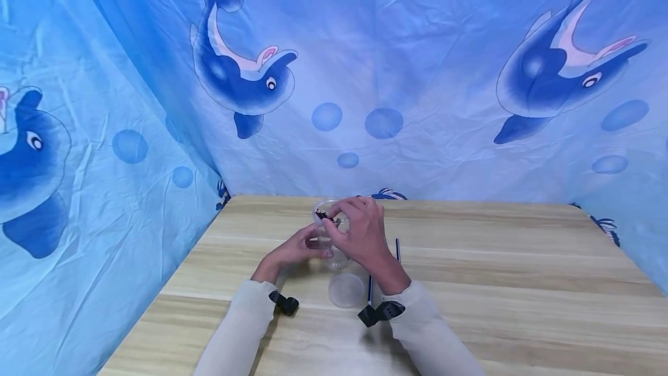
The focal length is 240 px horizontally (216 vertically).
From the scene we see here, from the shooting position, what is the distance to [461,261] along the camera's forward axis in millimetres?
530

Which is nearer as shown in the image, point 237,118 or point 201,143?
point 237,118

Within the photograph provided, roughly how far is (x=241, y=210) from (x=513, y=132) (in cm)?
73.8

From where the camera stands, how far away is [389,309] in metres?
0.350

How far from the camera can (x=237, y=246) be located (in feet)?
2.033

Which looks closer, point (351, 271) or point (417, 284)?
point (417, 284)

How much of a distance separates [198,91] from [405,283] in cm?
62.0

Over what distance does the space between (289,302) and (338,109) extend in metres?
0.462

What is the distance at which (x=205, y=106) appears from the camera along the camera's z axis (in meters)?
0.585

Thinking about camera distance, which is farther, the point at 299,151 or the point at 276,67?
the point at 299,151

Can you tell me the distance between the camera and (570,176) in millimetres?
590

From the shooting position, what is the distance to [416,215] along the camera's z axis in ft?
2.153

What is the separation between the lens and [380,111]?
55.2 centimetres

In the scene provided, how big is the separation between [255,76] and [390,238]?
0.509 meters

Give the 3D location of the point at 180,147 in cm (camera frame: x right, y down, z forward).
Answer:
(-39.2, -10.9, 59.6)

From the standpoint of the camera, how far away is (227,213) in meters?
0.727

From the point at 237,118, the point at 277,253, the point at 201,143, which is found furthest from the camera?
the point at 201,143

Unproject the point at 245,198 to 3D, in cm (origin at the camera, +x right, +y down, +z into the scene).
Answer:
(-30.2, 3.8, 77.4)

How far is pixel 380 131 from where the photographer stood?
0.582 meters

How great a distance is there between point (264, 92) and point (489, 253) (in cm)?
64.3

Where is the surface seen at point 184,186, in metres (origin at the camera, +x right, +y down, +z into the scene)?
(-0.392, -0.002, 0.611)

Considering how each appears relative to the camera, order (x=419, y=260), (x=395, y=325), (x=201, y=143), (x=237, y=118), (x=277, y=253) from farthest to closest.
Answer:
(x=201, y=143), (x=237, y=118), (x=419, y=260), (x=277, y=253), (x=395, y=325)

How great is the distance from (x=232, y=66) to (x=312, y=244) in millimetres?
462
